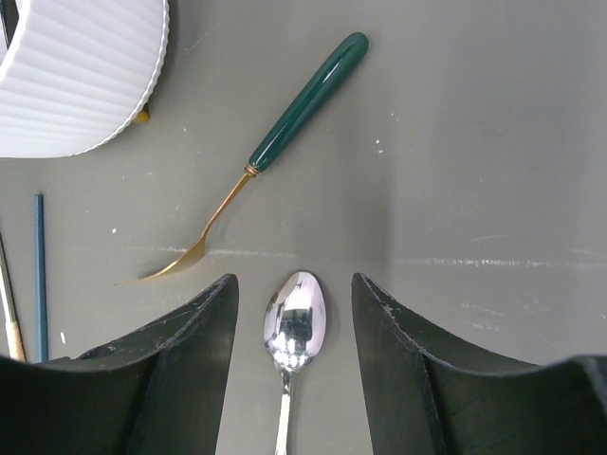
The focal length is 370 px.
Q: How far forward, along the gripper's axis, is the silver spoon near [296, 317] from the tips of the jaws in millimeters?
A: Estimated 15 millimetres.
